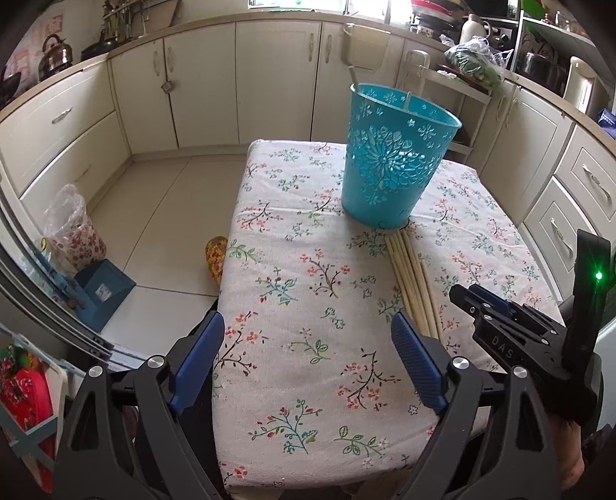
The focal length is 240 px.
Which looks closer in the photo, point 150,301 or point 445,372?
point 445,372

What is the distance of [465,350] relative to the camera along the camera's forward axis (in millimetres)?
189

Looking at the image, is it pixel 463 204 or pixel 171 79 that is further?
pixel 171 79

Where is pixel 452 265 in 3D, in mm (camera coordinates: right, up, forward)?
(188, -21, 263)

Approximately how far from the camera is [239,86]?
0.869 meters

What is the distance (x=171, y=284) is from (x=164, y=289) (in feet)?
0.088

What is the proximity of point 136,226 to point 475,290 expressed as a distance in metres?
1.102

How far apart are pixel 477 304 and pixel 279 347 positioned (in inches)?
6.81

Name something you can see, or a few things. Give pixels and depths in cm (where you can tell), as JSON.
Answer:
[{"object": "table", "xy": [293, 385], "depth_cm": 16.6}, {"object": "kettle", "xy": [56, 56]}]

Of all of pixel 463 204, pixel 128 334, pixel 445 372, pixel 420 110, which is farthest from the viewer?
pixel 128 334

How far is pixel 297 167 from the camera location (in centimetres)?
36.5

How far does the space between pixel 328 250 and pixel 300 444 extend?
0.641ft

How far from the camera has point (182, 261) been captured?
736 millimetres

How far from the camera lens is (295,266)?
24.4 centimetres

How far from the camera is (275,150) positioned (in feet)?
1.283

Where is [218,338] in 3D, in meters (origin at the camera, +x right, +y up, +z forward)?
(-0.042, -0.042, 0.103)

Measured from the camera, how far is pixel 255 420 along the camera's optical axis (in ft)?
0.468

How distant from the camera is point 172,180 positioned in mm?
1019
